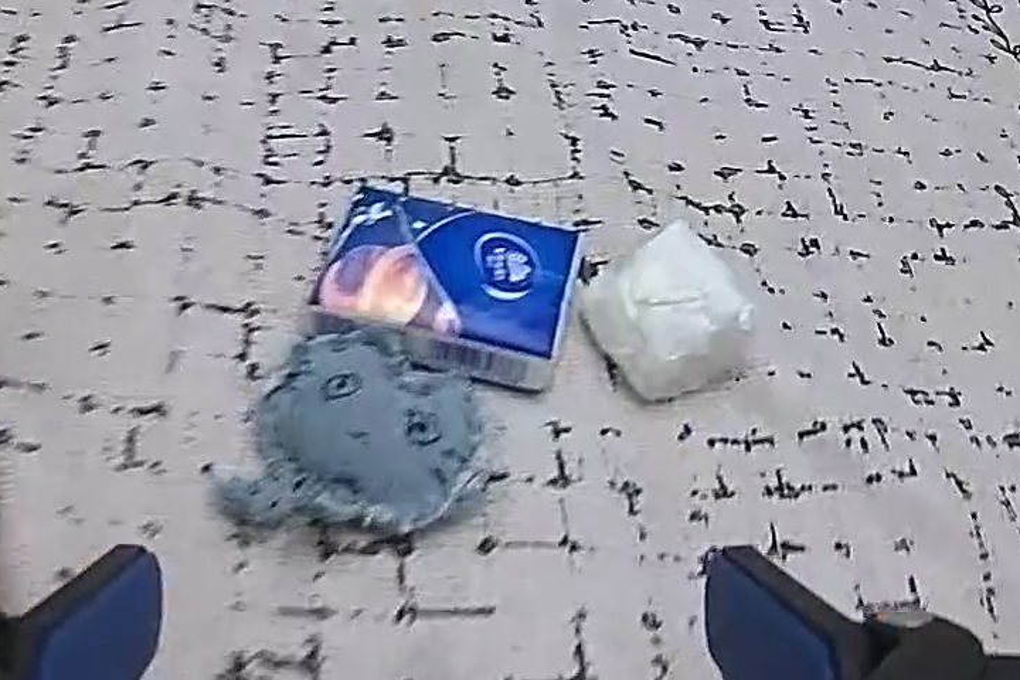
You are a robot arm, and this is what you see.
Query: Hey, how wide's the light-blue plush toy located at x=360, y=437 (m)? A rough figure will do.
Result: roughly 0.06 metres
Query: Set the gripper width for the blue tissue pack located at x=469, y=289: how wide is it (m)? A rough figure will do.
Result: Something like 0.07 metres.
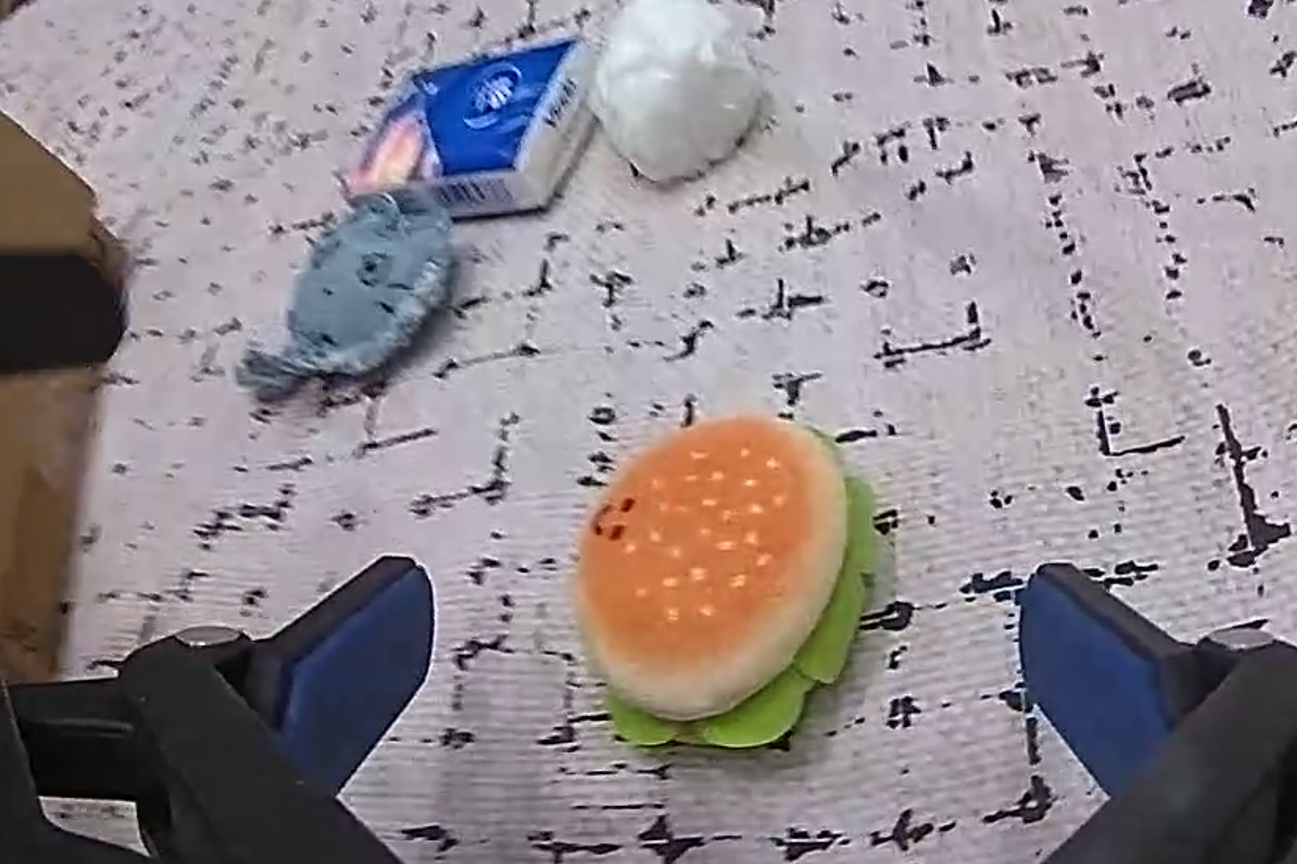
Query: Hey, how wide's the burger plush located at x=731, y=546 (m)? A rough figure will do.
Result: roughly 0.05 metres
